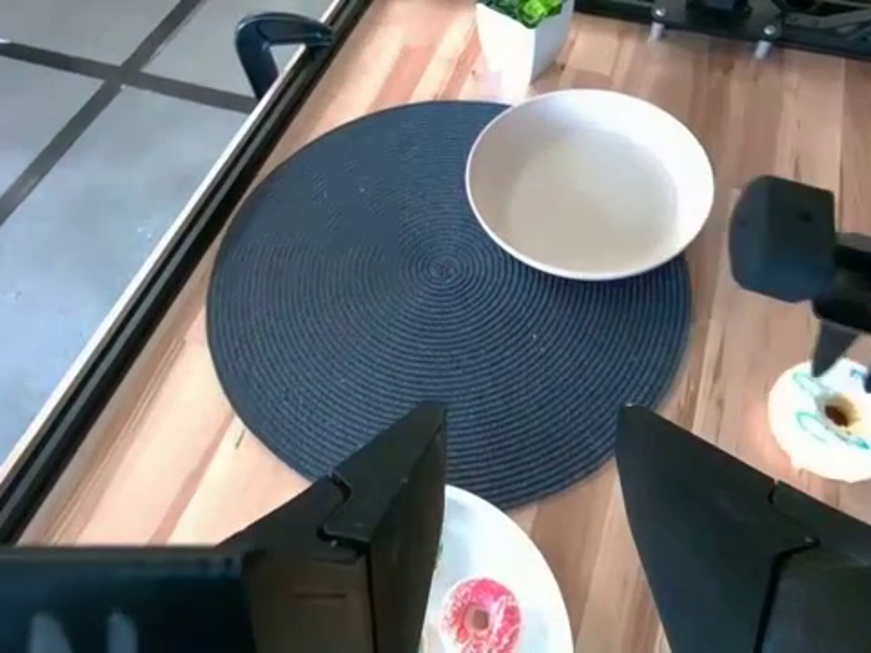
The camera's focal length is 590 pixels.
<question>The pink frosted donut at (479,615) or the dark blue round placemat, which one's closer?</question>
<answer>The pink frosted donut, it seems.</answer>
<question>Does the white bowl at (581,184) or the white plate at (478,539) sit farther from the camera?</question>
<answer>My answer is the white bowl.</answer>
